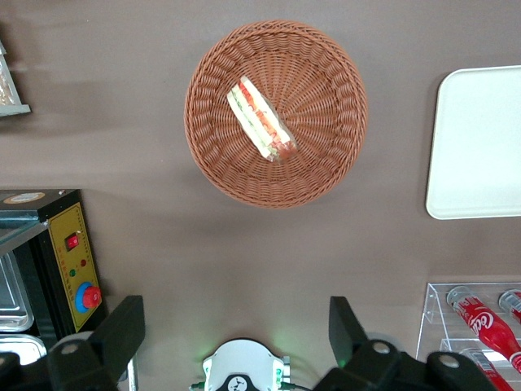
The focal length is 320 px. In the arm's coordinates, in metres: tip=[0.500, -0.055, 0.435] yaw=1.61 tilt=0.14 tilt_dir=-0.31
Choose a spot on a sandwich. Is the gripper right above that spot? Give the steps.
Sandwich: pixel (260, 119)
Spot straight below the gripper: (265, 158)
Gap right in the image ≈ -0.004 m
Gap up in the image ≈ 0.073 m
Image right, in the arm's axes = (cos(yaw), sin(yaw)) = (cos(1.61), sin(1.61)) = (-0.039, 0.999)
Image up, in the arm's axes = (-sin(yaw), cos(yaw)) = (-0.999, -0.039)
Move = gap right · image right + gap up · image up = -0.004 · (-0.039, 0.999) + 0.073 · (-0.999, -0.039) = (-0.073, -0.007) m
New position = tip + move = (0.500, -0.055) + (-0.073, -0.007) = (0.427, -0.062) m
Length of the move = √((-0.073)² + (-0.007)²) = 0.073 m
Lined up (within 0.02 m)? 0.073 ≥ 0.02, so no
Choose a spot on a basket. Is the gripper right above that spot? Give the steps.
Basket: pixel (326, 163)
Spot straight below the gripper: (265, 158)
Gap right in the image ≈ 0.106 m
Gap up in the image ≈ -0.007 m
Image right, in the arm's axes = (cos(yaw), sin(yaw)) = (cos(1.61), sin(1.61)) = (-0.039, 0.999)
Image up, in the arm's axes = (-sin(yaw), cos(yaw)) = (-0.999, -0.039)
Move = gap right · image right + gap up · image up = 0.106 · (-0.039, 0.999) + (-0.007) · (-0.999, -0.039) = (0.003, 0.106) m
New position = tip + move = (0.500, -0.055) + (0.003, 0.106) = (0.503, 0.051) m
Length of the move = √(0.003² + 0.106²) = 0.106 m
Lined up (within 0.02 m)? 0.106 ≥ 0.02, so no
